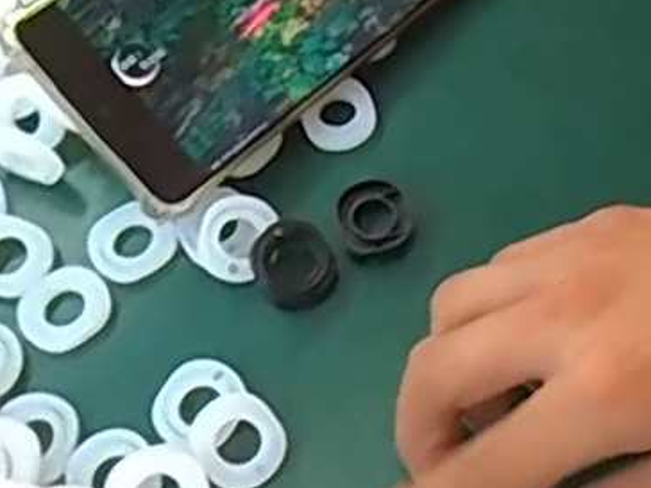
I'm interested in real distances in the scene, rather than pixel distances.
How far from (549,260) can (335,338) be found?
3.23 inches

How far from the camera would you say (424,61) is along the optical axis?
0.379m

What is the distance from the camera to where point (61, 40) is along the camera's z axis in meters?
0.338

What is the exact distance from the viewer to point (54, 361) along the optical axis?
34.4 centimetres

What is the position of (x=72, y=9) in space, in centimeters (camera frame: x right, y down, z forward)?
(-7.7, -7.3, 34.0)

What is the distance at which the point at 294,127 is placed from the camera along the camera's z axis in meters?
0.368

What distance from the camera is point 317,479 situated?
321 mm

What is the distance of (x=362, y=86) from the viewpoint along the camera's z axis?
0.372 meters

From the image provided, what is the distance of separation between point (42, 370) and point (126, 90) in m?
0.089

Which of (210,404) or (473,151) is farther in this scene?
(473,151)

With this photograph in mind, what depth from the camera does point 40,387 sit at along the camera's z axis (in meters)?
0.341

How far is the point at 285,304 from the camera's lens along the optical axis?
34.4 centimetres

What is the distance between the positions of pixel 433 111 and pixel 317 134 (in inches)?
1.62

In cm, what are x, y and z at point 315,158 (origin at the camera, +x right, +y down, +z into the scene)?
(-0.3, -2.9, 36.3)

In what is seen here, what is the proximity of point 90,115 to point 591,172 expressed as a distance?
16.1 centimetres

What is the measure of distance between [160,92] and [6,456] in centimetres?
11.5

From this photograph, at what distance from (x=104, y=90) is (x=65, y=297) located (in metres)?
0.066

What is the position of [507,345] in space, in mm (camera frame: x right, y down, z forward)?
(46, 26, 270)

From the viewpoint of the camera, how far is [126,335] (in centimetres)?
34.8
